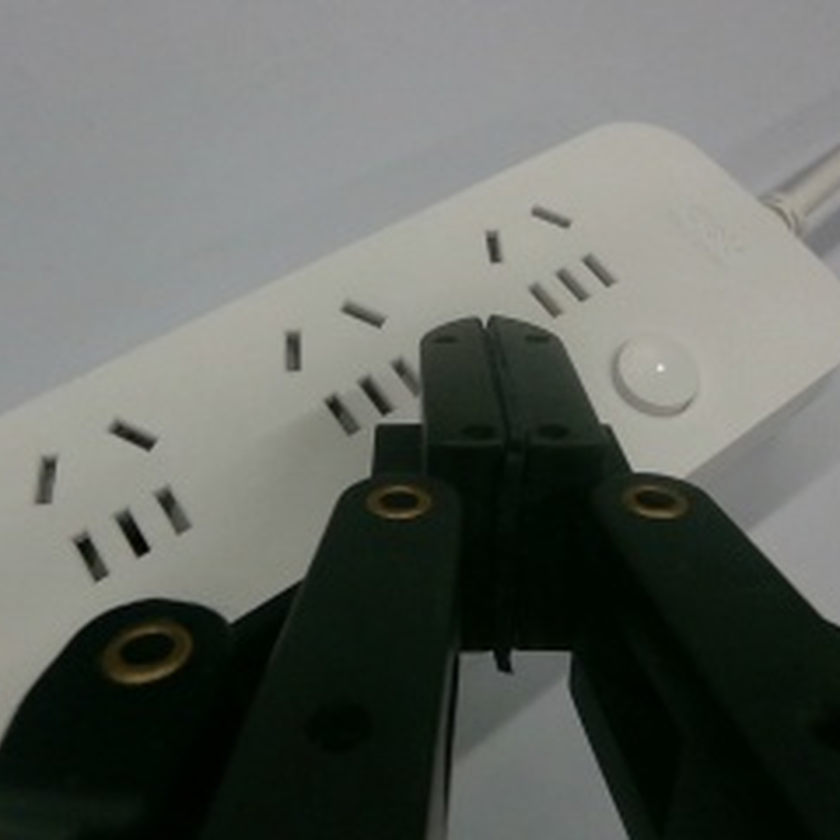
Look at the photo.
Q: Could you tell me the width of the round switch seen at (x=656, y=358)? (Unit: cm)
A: Approx. 1.4 centimetres
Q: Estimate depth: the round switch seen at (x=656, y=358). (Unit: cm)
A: Approx. 13.1 centimetres
